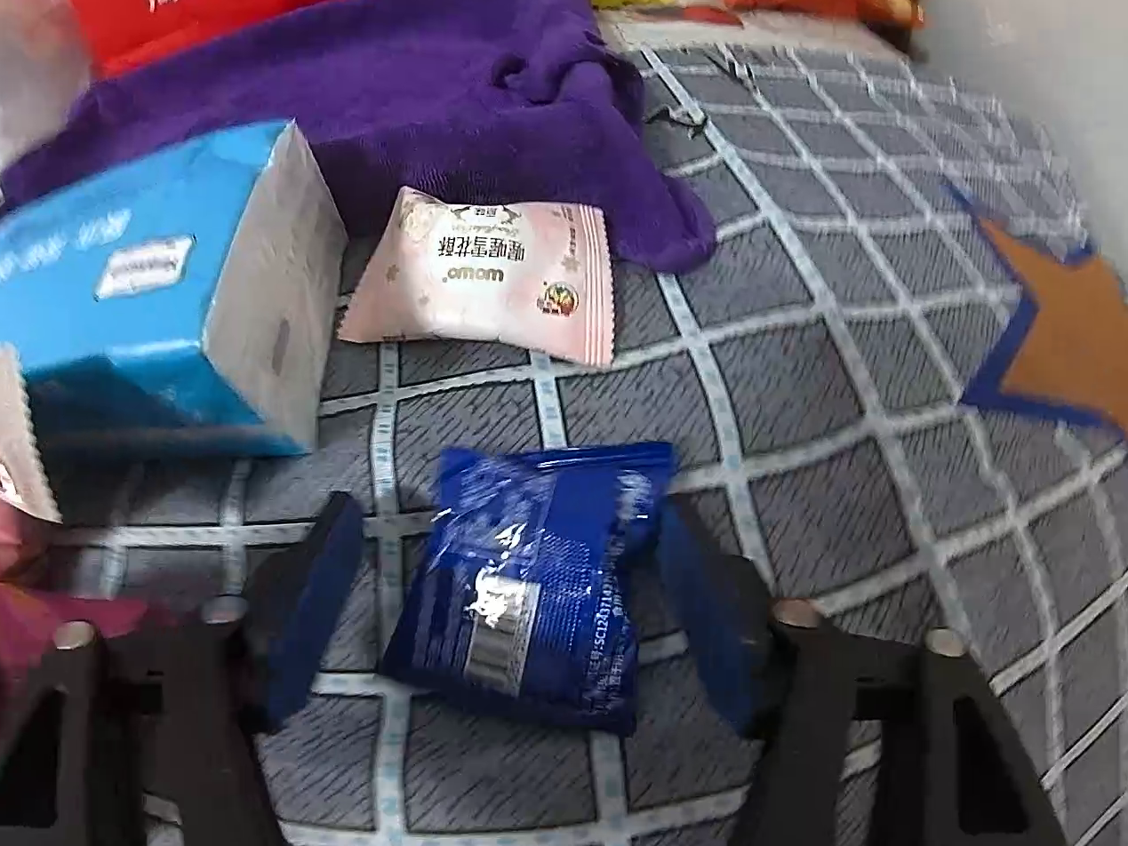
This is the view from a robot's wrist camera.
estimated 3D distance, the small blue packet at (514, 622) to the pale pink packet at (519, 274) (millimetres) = 91
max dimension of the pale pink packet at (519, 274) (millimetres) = 74
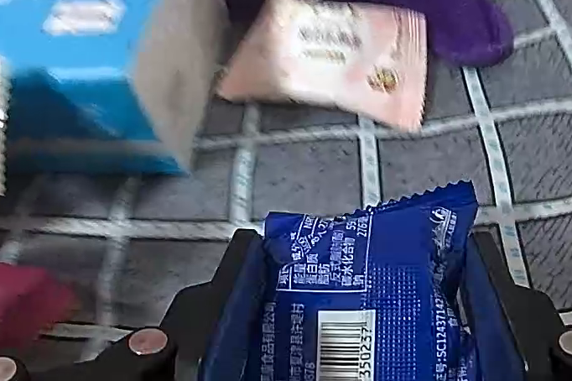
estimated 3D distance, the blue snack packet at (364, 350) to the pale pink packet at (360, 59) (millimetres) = 115
